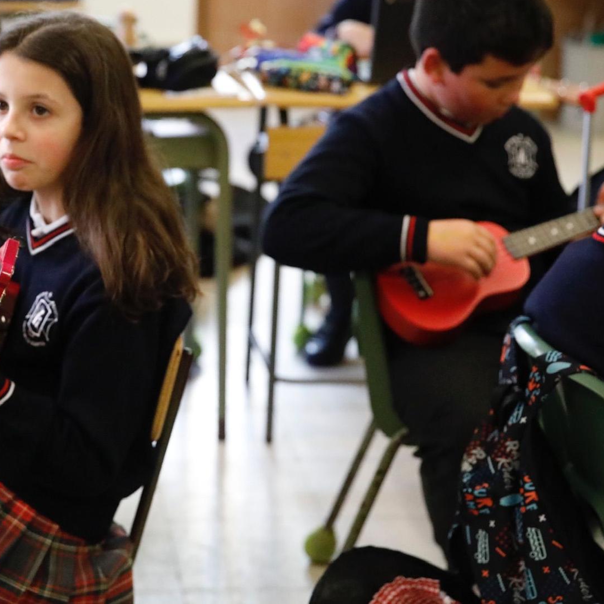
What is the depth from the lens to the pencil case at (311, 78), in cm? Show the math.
Edge pixels: (258, 69), (353, 80)
Actual size across the line of sight ≈ 22.2 cm
Size in pixels = √((353 − 258)² + (80 − 69)²) = 96 px
Focal length ≈ 1230 px
Depth = focal length × actual size ÷ size in pixels = 1230 × 22.2 ÷ 96 = 284.4 cm
